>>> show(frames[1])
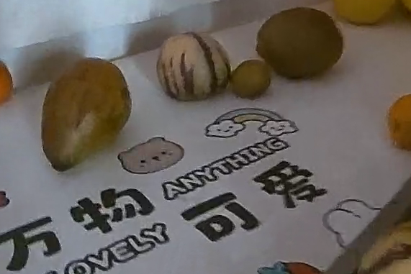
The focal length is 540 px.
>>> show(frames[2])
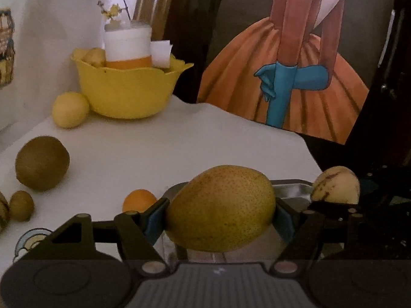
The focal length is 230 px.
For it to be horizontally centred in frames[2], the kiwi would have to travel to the right.
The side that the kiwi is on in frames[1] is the right.
